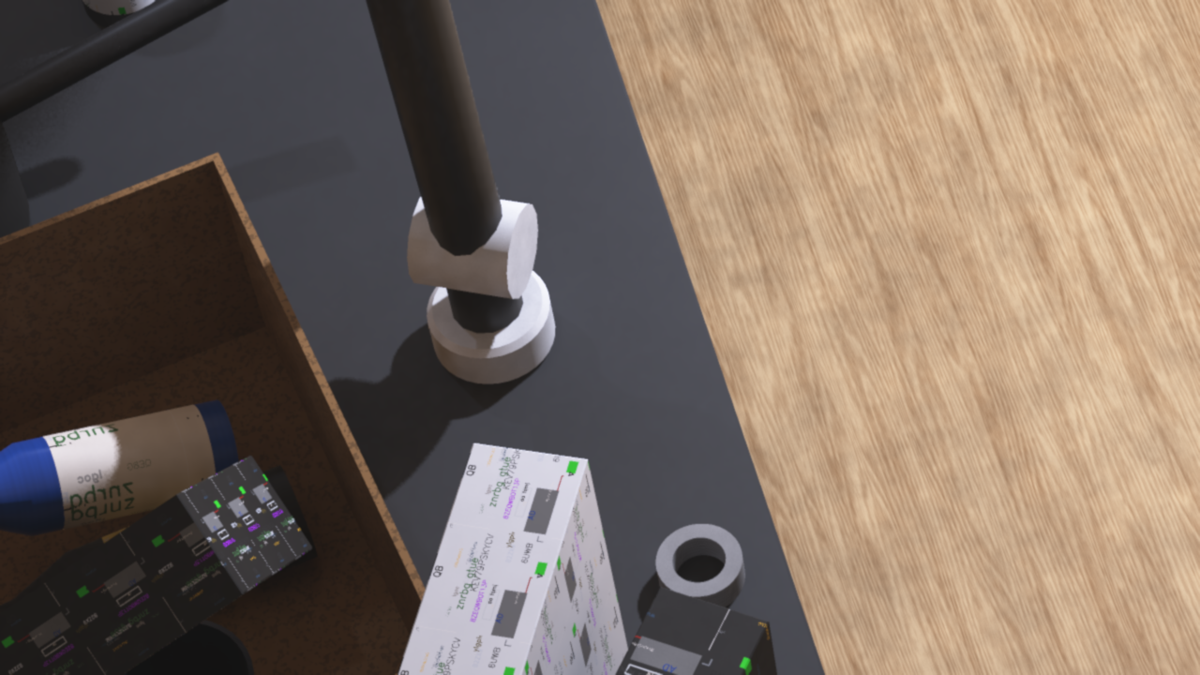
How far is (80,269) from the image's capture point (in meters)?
2.336

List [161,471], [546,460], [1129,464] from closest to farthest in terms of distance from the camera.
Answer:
[546,460]
[161,471]
[1129,464]

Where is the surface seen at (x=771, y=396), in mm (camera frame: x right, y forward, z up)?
(140, 3137, -48)

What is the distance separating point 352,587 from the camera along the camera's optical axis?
2316mm

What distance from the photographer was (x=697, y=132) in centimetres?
331.4

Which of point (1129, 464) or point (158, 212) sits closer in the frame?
point (158, 212)

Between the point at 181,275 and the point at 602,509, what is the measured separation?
0.300 metres

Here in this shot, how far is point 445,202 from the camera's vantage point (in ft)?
7.457

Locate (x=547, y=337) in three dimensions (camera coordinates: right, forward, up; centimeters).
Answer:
(-3.3, 239.4, 0.0)

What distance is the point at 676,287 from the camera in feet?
7.963

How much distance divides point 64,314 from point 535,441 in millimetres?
300

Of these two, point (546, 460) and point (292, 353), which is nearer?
point (546, 460)

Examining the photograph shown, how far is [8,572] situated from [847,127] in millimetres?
1152

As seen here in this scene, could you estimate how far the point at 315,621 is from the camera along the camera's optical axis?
230.5 cm

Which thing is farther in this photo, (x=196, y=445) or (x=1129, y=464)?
(x=1129, y=464)

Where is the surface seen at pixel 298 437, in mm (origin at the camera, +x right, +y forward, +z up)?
(-187, 2388, -62)

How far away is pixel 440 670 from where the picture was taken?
193.0 centimetres

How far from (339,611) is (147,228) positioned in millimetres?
261

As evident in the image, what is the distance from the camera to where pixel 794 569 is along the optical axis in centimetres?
303.3

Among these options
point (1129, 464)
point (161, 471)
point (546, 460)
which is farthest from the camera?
point (1129, 464)

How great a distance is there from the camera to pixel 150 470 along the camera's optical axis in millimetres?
2294

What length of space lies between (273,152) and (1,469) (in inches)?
13.93

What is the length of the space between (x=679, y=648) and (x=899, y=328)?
1.179 m
